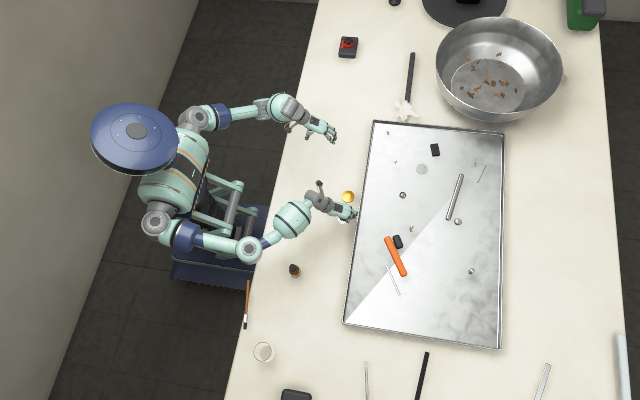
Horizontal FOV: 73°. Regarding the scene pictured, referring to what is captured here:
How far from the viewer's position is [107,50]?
2.542 metres

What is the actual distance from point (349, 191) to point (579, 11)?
4.617 ft

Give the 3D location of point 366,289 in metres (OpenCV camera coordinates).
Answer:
(0.188, 0.362, 1.758)

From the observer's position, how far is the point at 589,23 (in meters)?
2.103

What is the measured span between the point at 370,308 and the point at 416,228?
390 mm

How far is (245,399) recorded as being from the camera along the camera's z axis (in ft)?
5.388

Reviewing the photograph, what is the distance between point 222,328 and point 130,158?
1414 mm

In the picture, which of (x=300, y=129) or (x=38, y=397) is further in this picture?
(x=38, y=397)

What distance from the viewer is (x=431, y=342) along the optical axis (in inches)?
65.41

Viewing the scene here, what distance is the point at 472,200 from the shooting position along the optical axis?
1866 millimetres

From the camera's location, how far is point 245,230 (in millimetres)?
2246

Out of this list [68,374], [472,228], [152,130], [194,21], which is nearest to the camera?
[152,130]

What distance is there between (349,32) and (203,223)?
49.28 inches

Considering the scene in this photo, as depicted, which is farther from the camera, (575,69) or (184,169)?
(575,69)

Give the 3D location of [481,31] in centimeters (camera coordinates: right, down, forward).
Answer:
(77.9, -81.2, 209.4)

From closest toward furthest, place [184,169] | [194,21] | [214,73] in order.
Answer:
[184,169], [214,73], [194,21]

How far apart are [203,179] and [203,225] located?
1.089ft

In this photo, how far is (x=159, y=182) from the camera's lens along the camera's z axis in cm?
154.9

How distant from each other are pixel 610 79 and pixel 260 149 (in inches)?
94.00

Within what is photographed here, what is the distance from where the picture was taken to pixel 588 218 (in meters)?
1.795

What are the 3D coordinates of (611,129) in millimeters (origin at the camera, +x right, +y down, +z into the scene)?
(1849, -447, 2755)

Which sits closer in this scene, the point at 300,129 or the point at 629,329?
the point at 300,129

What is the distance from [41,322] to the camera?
2.303m
